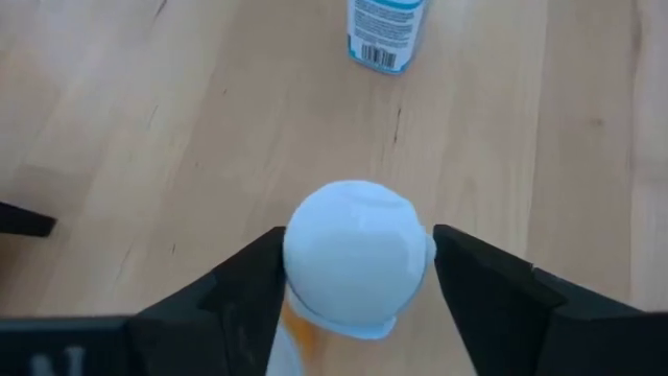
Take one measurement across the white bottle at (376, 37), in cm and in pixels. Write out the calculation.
Physical span ~ 3.7 cm
Edge pixels: (348, 37), (419, 37)
Apparent span = 419 - 348 = 71 px
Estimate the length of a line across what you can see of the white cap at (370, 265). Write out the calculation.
Physical span ~ 3.9 cm
Edge pixels: (288, 224), (417, 289)
Apparent span = sqrt((417 - 288)**2 + (289 - 224)**2) = 144 px
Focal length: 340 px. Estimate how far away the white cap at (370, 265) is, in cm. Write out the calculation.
Distance from the camera = focal length * physical span / apparent span = 340 * 3.9 / 144 = 9.2 cm
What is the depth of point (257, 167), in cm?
18.5
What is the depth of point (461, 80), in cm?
19.2
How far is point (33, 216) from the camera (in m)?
0.172
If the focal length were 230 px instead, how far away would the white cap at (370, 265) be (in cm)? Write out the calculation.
Distance from the camera = focal length * physical span / apparent span = 230 * 3.9 / 144 = 6.2 cm
